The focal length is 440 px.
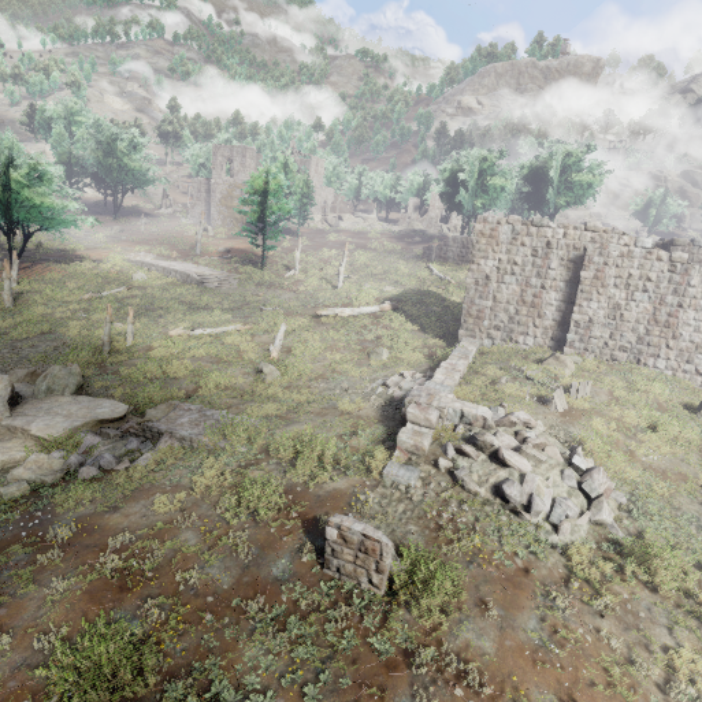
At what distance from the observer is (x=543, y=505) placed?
1029 centimetres

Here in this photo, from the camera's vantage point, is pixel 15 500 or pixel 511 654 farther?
pixel 15 500

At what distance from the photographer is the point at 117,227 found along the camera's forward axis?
57.6m

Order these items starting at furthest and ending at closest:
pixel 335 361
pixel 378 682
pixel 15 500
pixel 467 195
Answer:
pixel 467 195 > pixel 335 361 > pixel 15 500 > pixel 378 682

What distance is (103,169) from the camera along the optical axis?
63205 millimetres

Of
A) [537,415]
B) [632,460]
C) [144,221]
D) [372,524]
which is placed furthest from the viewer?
[144,221]

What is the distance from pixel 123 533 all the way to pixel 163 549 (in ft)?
3.61

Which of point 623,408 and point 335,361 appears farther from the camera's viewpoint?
point 335,361

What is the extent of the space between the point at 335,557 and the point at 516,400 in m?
9.07

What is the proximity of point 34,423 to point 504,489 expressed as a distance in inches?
547

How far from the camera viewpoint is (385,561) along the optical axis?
8404 millimetres

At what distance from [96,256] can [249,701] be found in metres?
48.8

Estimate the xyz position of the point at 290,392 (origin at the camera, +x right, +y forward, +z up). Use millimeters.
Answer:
(-2238, 16988, -1529)

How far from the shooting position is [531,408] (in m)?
14.8

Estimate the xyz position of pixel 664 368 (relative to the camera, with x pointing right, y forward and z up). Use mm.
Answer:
(14248, 19046, -788)

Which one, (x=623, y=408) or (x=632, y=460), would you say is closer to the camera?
(x=632, y=460)

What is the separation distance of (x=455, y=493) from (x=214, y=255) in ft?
141

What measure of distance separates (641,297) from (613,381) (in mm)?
4539

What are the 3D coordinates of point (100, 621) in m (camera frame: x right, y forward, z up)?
(-4.15, 7.82, -4.50)

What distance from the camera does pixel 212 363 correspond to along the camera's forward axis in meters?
19.7

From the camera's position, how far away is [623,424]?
48.0ft

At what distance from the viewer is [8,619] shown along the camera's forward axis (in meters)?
7.87

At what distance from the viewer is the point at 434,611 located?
816 cm
